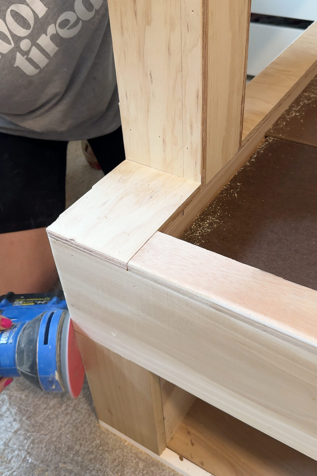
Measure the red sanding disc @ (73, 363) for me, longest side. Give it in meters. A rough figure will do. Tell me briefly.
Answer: 0.12 m, roughly.
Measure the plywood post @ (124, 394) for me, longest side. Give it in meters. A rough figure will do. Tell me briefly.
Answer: 0.22 m, roughly.
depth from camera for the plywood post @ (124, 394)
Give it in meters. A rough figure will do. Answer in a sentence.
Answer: It's roughly 0.91 m from the lens.
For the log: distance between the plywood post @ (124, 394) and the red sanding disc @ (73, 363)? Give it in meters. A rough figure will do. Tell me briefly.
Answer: About 0.09 m, straight-line.
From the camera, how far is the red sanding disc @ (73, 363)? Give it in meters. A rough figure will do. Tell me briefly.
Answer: About 0.91 m from the camera.
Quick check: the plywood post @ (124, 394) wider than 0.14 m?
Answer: No.
